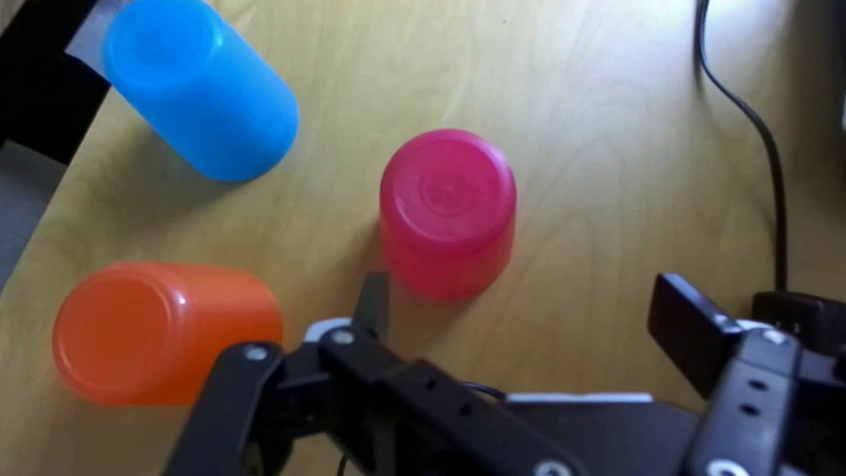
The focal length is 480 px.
Tell me if the orange cup at (164,334) is wider than 0.03 metres.
Answer: Yep
distance camera the orange cup at (164,334)
Answer in m. Digits only.
Answer: 0.189
How long is the orange cup at (164,334) at its longest point in m? Digits only.
Answer: 0.102
Give me the depth of the blue cup at (205,92). Answer in m. Digits only.
Answer: 0.224
